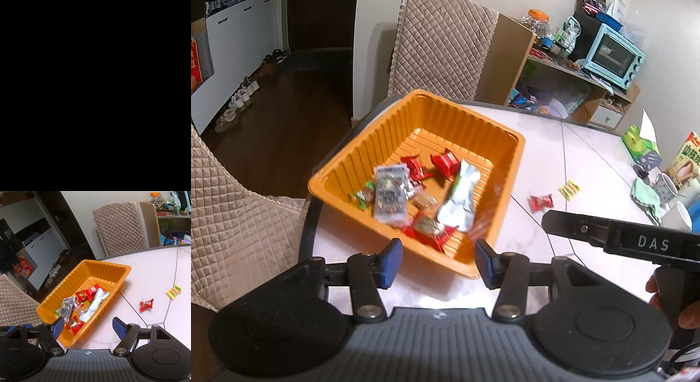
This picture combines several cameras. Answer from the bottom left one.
Quick one: the orange ribbed tray at column 74, row 279 nearer the lens than the yellow candy at column 174, row 291?
1. No
2. Yes
1.

Measure how far the spot at pixel column 170, row 282 and the spot at pixel column 106, row 288 are from each other.
1. 8.7 in
2. 5.4 in
1.

How far does the red candy at column 145, row 305 lie from the point of view of this shot?
1. 3.1 in
2. 10.2 in
3. 5.6 in
2.

Next, the distance between the white table at column 162, row 267 and the grey printed packet at column 67, row 307.
1. 6.5 in
2. 31.2 in
3. 3.0 in
4. 14.2 in
4.

